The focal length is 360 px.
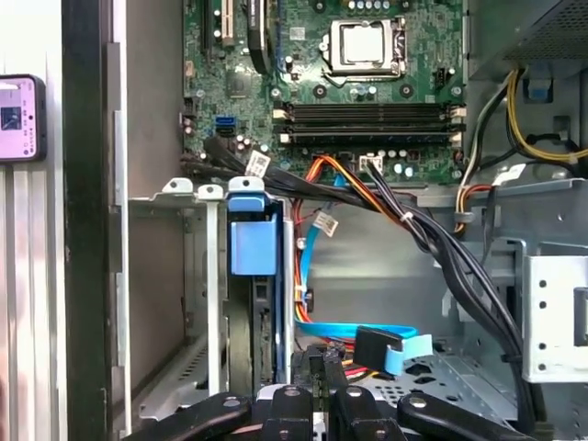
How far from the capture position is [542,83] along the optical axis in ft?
1.06

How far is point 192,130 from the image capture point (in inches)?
12.43

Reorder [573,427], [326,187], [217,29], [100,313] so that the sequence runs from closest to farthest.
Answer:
[100,313]
[573,427]
[326,187]
[217,29]

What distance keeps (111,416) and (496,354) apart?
261 millimetres

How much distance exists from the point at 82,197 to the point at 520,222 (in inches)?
9.97

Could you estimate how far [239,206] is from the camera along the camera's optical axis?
176 mm

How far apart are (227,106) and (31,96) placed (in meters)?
0.18

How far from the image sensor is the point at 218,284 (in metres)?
0.18

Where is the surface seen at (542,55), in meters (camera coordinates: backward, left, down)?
(-0.276, -0.191, -0.130)

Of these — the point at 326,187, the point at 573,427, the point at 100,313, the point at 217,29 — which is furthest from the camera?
the point at 217,29

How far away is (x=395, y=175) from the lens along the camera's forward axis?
319 millimetres

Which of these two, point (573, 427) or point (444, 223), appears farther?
point (444, 223)

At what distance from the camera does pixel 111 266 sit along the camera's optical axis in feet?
0.56

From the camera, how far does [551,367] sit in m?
0.17

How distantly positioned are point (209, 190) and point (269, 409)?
4.26 inches

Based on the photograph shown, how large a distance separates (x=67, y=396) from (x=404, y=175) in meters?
0.28

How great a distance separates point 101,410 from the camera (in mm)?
165

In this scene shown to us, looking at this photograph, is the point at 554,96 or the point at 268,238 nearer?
the point at 268,238

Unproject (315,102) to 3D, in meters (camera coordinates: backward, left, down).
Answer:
(-0.318, -0.019, -0.107)

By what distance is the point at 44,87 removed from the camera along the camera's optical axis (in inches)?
13.23

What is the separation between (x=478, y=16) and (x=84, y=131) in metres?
0.32

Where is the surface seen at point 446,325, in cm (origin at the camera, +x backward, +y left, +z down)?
(-33.5, -14.1, 9.4)
